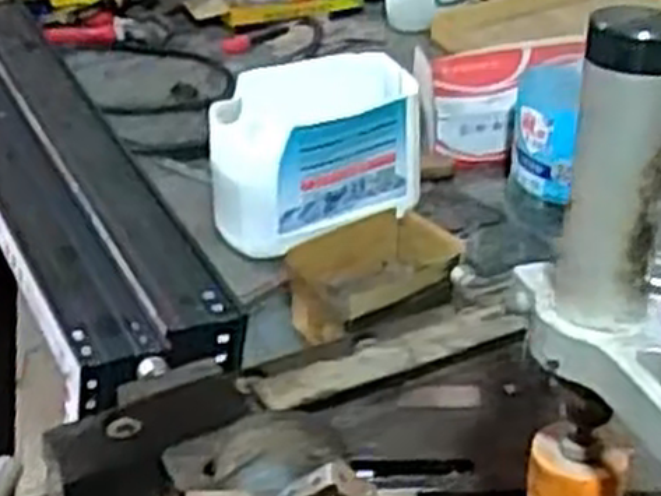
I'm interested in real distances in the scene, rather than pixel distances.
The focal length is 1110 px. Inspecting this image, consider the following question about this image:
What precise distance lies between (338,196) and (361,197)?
2.7 centimetres

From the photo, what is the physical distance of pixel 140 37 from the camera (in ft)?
5.195

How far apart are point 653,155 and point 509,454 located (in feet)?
0.926

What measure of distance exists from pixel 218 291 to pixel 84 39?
2.570 feet

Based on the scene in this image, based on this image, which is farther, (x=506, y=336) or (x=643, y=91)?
(x=506, y=336)

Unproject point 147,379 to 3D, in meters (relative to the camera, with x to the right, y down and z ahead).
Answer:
(-0.109, 0.079, 0.697)

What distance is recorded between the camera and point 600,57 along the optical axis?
38.5 centimetres

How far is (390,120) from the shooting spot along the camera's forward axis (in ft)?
3.576

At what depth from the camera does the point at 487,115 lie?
1.262 m

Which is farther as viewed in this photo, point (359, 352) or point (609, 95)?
point (359, 352)

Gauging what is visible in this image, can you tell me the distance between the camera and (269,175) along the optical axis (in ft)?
3.520

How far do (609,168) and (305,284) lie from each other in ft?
2.112

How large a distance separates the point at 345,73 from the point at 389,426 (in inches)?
21.67

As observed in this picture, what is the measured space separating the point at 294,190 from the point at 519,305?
646 mm

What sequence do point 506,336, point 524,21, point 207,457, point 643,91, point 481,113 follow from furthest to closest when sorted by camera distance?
point 524,21 > point 481,113 > point 506,336 > point 207,457 > point 643,91

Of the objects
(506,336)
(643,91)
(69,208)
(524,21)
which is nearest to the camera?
(643,91)

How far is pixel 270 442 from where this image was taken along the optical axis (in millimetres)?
586

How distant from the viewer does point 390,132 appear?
1.100 m

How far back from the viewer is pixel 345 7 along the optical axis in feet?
5.499

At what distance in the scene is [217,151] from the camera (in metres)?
1.093

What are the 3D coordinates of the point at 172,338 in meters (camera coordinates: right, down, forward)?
(-0.119, 0.069, 0.876)

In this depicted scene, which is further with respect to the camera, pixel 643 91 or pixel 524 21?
pixel 524 21

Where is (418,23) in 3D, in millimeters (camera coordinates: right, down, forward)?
(128, -329, 1613)
